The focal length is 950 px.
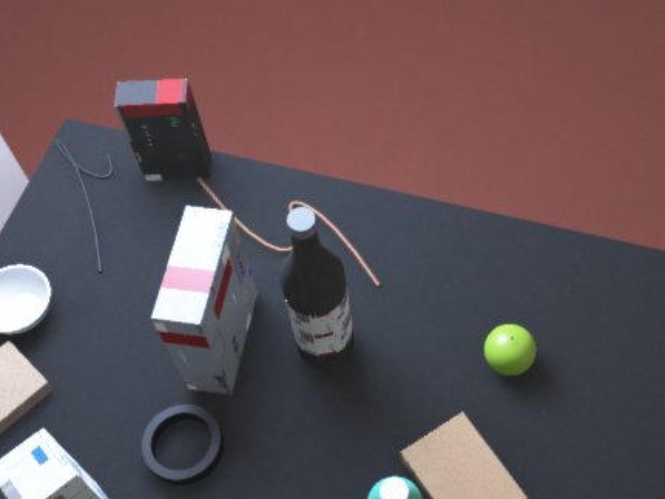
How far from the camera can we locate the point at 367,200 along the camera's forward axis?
1.38 metres

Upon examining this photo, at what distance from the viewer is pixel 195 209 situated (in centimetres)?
115.3

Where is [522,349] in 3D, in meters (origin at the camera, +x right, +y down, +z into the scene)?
(0.239, 0.126, 1.177)

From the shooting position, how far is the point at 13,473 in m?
1.00

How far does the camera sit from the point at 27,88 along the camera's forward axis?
2667 mm

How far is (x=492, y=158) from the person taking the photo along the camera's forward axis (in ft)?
7.95

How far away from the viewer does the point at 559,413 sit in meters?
1.19

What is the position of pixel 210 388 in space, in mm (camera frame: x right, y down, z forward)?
(-157, 180, 1233)

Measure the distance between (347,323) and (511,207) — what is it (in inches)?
48.97

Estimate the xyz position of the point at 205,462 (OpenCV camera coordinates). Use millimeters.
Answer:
(-155, 262, 1169)

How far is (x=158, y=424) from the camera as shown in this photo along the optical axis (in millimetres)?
1201

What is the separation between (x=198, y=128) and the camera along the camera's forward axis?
4.454ft

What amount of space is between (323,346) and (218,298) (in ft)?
0.50

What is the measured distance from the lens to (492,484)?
112.2 centimetres
